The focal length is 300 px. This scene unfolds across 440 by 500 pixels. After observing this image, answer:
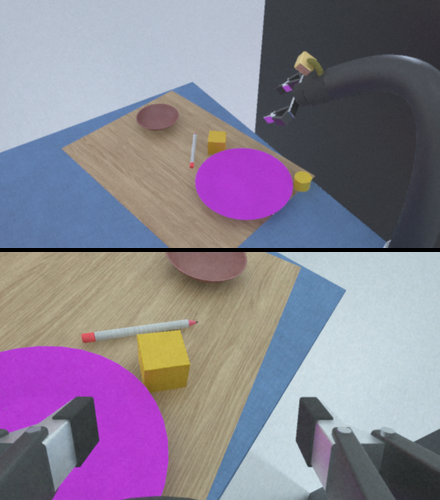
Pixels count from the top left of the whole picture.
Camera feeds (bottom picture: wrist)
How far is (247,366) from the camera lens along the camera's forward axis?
388 mm

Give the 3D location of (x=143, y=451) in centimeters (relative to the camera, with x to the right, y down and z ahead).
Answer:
(-7.4, 7.3, 29.0)

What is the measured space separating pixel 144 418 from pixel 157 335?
91 millimetres

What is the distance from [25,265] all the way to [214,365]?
29.5 cm

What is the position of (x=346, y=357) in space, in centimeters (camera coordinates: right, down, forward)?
(66.1, -9.8, 156.0)

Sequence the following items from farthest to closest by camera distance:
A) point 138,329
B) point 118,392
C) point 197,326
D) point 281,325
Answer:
point 281,325 > point 197,326 > point 138,329 > point 118,392

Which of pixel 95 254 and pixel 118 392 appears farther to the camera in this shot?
pixel 95 254

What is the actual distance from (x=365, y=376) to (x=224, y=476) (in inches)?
55.56

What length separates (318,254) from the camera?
2033mm

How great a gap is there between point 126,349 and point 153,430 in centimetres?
12.1

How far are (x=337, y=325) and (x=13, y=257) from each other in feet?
5.21

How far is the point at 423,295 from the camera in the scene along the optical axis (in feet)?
6.58

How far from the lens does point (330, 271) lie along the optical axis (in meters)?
1.96

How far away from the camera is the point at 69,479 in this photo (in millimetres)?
274

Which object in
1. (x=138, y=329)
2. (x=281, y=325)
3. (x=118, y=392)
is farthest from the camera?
(x=281, y=325)

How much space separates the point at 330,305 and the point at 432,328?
1.76 metres

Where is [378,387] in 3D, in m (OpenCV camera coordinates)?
(0.790, 0.055, 1.489)

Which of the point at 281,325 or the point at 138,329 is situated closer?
the point at 138,329

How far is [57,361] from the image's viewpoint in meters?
0.32

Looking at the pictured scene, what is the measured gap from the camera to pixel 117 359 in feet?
1.17

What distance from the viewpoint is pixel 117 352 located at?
36.2 cm

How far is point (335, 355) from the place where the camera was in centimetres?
155.2
